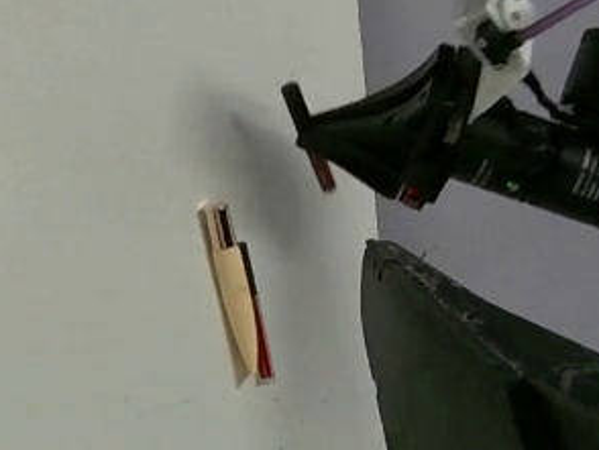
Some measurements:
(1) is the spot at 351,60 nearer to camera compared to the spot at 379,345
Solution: Nope.
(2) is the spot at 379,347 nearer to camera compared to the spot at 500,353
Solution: Nope.
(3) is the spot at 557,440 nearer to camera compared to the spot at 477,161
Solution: Yep.
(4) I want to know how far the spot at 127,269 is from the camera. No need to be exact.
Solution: Looks like 47 centimeters.
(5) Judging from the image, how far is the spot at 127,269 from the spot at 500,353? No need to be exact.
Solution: It's about 39 centimeters.
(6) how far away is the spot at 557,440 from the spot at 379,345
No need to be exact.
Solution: That's roughly 6 centimeters.
